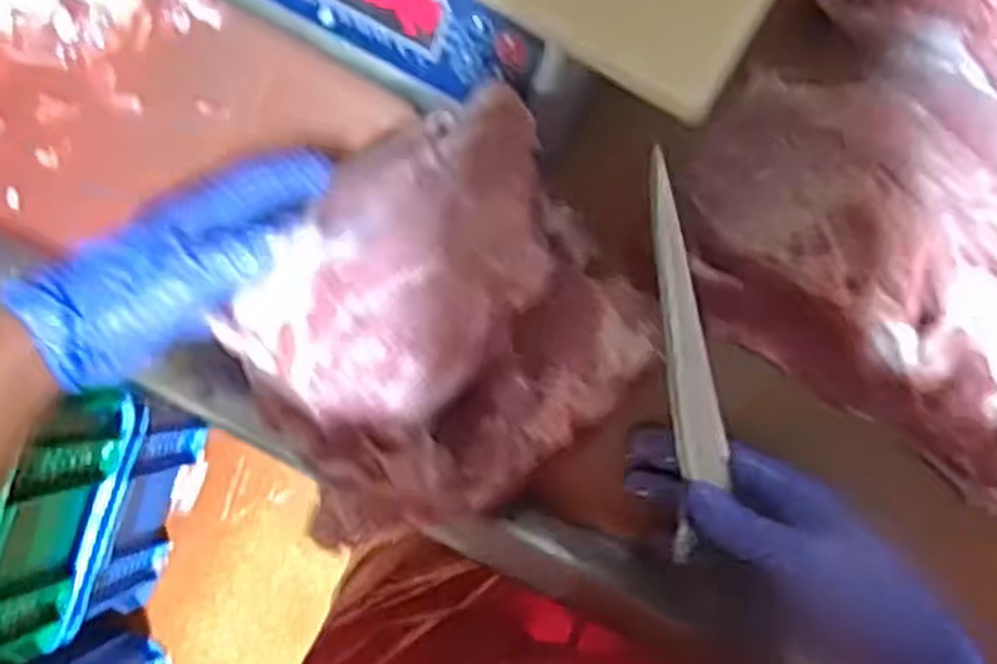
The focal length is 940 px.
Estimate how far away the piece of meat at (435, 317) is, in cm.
46.2
